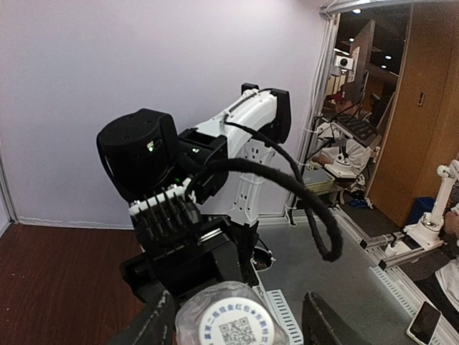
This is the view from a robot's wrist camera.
Question: From this vantage point, how far off is the white cap near [238, 319], in cm? Leave out the unit.
Answer: 7.2

